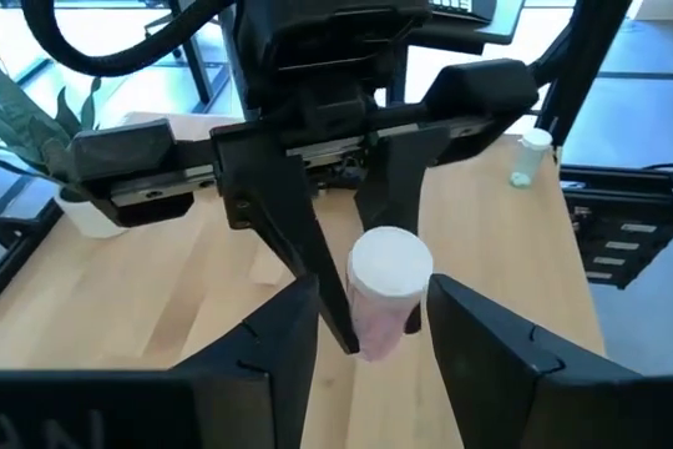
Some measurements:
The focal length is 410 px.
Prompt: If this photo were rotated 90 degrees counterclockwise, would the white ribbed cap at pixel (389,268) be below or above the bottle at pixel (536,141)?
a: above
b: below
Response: b

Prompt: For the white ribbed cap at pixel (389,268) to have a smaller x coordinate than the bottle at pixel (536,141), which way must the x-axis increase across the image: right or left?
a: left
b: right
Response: b

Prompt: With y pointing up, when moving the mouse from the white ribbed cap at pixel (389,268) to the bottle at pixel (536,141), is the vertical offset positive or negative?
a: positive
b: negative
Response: a

